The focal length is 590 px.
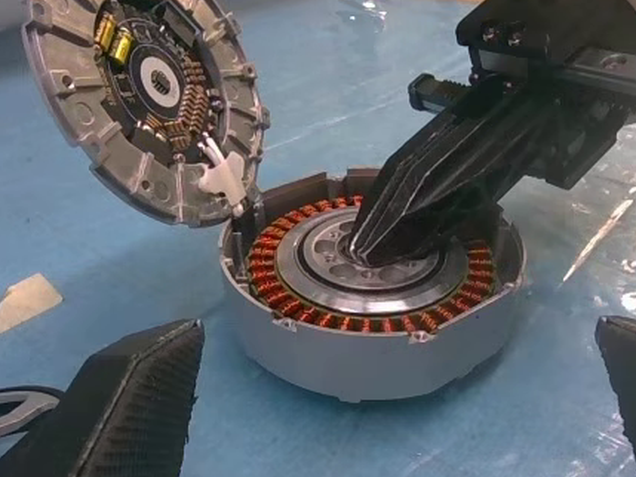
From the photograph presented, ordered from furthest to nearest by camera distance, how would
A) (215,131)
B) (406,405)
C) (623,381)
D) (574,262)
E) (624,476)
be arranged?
1. (574,262)
2. (215,131)
3. (406,405)
4. (624,476)
5. (623,381)

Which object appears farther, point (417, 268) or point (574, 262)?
point (574, 262)

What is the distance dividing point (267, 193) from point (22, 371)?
0.095 m

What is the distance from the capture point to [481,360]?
6.34 inches

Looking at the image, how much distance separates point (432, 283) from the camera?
165mm

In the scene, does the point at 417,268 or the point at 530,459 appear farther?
the point at 417,268

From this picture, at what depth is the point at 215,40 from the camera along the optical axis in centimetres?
19.3

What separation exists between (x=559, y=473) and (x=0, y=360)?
16.8 cm

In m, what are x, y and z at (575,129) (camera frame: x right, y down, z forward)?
(0.080, -0.034, 0.181)

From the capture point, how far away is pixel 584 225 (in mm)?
242

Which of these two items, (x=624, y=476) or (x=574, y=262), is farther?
(x=574, y=262)

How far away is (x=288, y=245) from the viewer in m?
0.185

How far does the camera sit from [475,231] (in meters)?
0.183

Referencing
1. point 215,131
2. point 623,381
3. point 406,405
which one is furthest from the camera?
point 215,131

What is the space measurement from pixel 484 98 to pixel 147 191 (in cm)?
10.3

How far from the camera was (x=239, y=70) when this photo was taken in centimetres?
20.0

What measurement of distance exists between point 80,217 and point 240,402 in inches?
5.25

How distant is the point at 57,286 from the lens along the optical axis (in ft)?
0.705

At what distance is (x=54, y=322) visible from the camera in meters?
0.198

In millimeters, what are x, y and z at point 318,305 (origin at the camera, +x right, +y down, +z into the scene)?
(0, 19, 162)

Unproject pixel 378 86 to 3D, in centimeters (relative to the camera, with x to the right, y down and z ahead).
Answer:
(4.2, -10.3, 40.6)

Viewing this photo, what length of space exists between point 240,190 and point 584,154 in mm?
111

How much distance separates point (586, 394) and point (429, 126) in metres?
0.092
